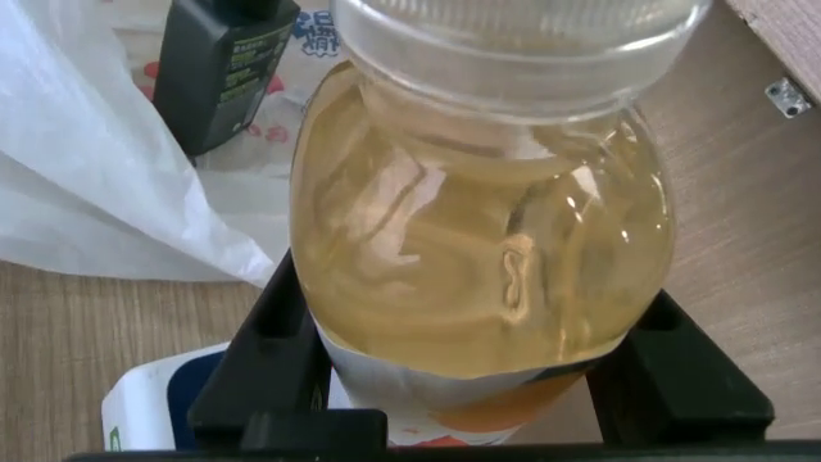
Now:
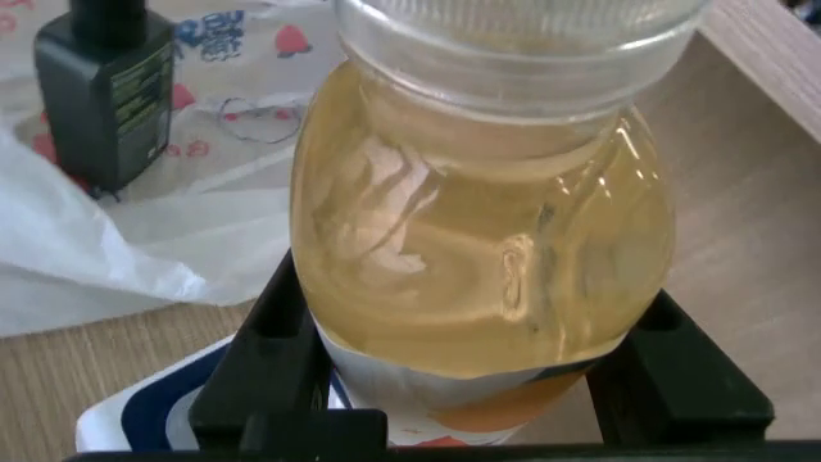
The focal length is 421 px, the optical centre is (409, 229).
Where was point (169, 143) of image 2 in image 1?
[253, 122]
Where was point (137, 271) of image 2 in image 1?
[211, 236]
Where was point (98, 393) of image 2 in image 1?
[134, 355]
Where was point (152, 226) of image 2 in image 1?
[221, 198]
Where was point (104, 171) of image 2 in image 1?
[195, 133]
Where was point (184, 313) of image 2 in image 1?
[232, 291]
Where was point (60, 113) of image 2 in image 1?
[173, 67]
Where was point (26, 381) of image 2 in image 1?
[69, 324]
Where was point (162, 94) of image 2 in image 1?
[266, 71]
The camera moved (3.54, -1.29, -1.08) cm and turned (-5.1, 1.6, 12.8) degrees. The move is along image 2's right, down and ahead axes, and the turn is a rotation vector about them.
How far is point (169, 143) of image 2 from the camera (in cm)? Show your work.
In image 1: (253, 122)
Lens distortion: small
Corrected for the turn = (253, 122) rotated by (5.1, -1.6, -12.8) degrees = (211, 120)
Shift in x = 211 - 169 = 42 px
Pixels from centre = 211 - 409 = -198 px
Depth = (focal length * move right - pixels from centre * move ahead) / shift = (421 * 3.54 - (-198) * (-1.08)) / 42 = (1490.34 - 213.84) / 42 = 1276.5 / 42 = 30.4 cm
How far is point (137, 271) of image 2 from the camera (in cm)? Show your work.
In image 1: (211, 236)
Lens distortion: small
Corrected for the turn = (211, 236) rotated by (5.1, -1.6, -12.8) degrees = (199, 244)
Shift in x = 199 - 137 = 62 px
Pixels from centre = 199 - 409 = -210 px
Depth = (focal length * move right - pixels from centre * move ahead) / shift = (421 * 3.54 - (-210) * (-1.08)) / 62 = (1490.34 - 226.8) / 62 = 1263.54 / 62 = 20.4 cm
